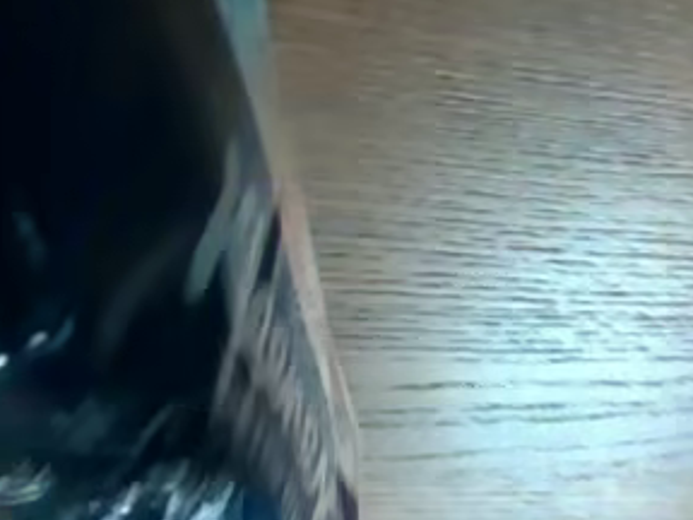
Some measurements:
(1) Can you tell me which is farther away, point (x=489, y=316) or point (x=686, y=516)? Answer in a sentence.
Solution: That would be point (x=686, y=516).
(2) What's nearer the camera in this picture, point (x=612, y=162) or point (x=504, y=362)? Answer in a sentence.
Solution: Point (x=612, y=162) is in front.
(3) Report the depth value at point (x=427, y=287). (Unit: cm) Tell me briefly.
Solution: Approximately 14.8 cm.
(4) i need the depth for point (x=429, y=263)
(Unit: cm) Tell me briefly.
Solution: Somewhere near 14.5 cm.
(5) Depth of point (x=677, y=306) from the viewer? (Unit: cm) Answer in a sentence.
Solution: It's 16.3 cm away.
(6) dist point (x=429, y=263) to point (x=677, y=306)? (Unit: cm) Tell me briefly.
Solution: 5.8 cm or so.
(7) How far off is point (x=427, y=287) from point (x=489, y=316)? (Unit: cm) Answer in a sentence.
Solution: I get 1.6 cm.
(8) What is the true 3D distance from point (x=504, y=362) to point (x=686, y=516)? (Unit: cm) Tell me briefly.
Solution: Around 8.6 cm.
